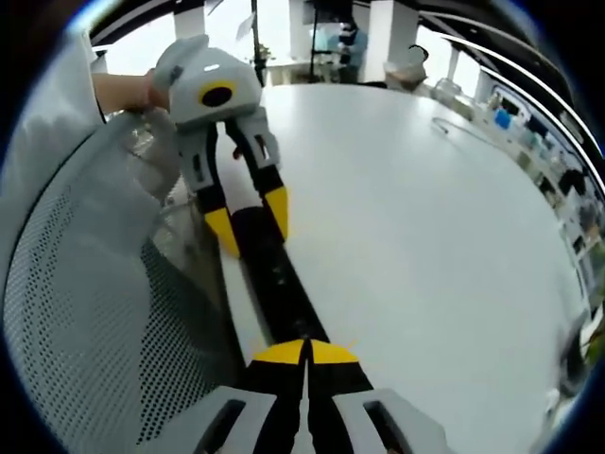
### How far away from the viewer does the spot at pixel (x=388, y=257) sit? No need to be exact. Say it as you would aloud.
nineteen centimetres

### I'm trying to figure out if the spot at pixel (x=253, y=88) or the spot at pixel (x=365, y=197) is closer to the camera. Which?
the spot at pixel (x=253, y=88)

### what is distance of the spot at pixel (x=261, y=306) to the camera
No need to be exact. Say it as you would aloud.
fifteen centimetres

### Tell me how far it is between the spot at pixel (x=339, y=295) and the spot at pixel (x=376, y=203). No need to be exact. Say it as you would aloud.
thirteen centimetres

### is the spot at pixel (x=376, y=203) closer than 40 centimetres to the camera
Answer yes or no.
yes

### For this image, determine the depth of the spot at pixel (x=339, y=295). No need to be exact. Say it as you would aloud.
seventeen centimetres

